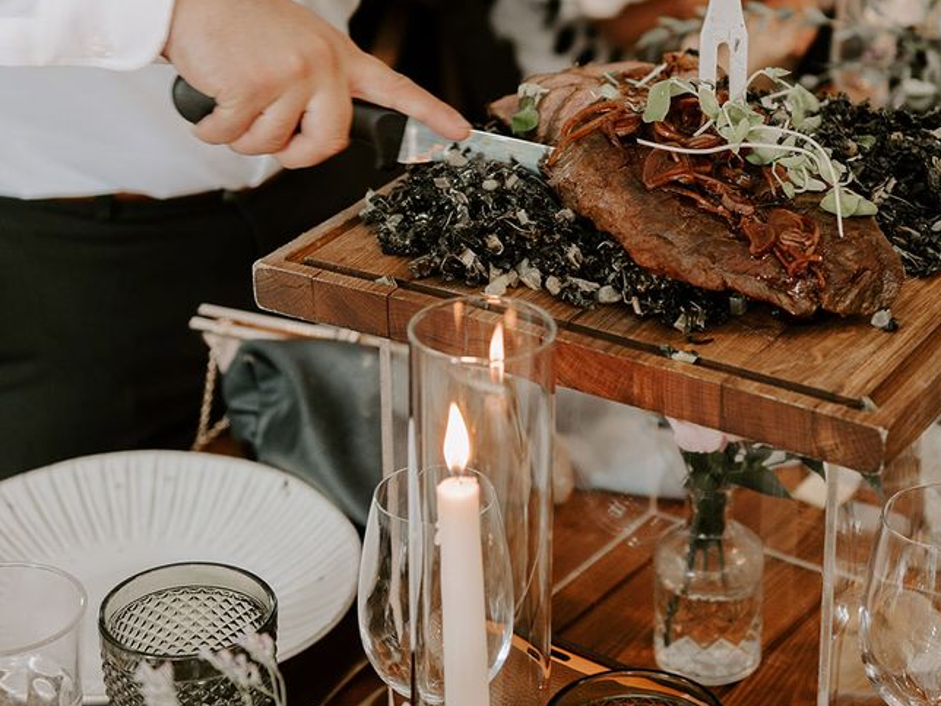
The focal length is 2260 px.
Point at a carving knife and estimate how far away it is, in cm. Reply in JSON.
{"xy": [390, 132], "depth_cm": 137.0}
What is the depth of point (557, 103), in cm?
144.1
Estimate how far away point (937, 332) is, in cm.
126.3
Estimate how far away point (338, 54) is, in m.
1.364
